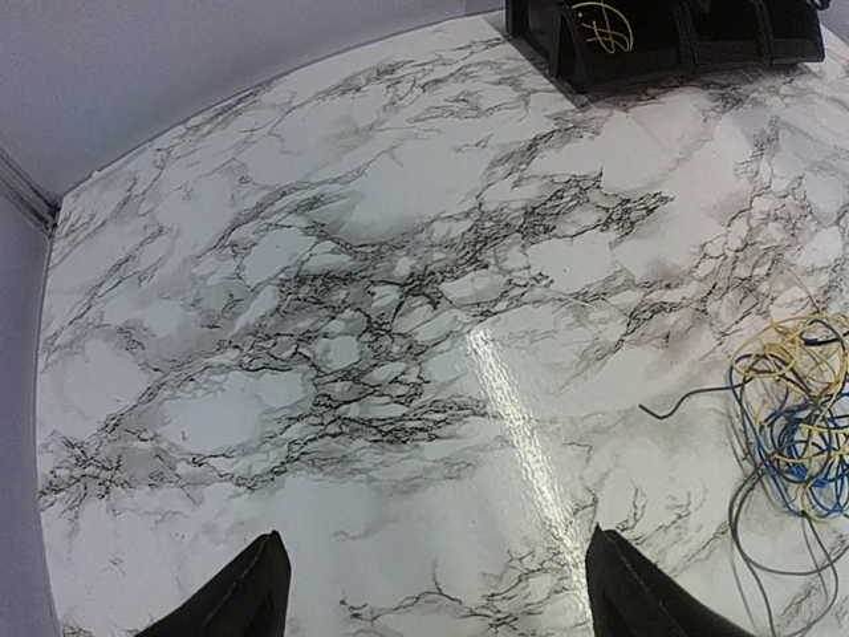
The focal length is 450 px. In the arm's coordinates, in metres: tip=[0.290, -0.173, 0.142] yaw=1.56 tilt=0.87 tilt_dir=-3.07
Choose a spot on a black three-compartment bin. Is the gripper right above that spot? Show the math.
Black three-compartment bin: at (605, 43)
Going straight down, the gripper lands at: (466, 539)
Error right in the image ≈ 0.135 m
Error up in the image ≈ 0.343 m
Image right, in the arm's axes = (cos(yaw), sin(yaw)) = (cos(1.56), sin(1.56)) = (0.011, 1.000)
Image up, in the arm's axes = (-sin(yaw), cos(yaw)) = (-1.000, 0.011)
Move = error right · image right + error up · image up = 0.135 · (0.011, 1.000) + 0.343 · (-1.000, 0.011) = (-0.342, 0.139) m
Target = tip + move = (0.290, -0.173) + (-0.342, 0.139) = (-0.052, -0.034) m
Length of the move = √((-0.342)² + 0.139²) = 0.369 m
Lined up (within 0.02 m)? 0.369 ≥ 0.02, so no
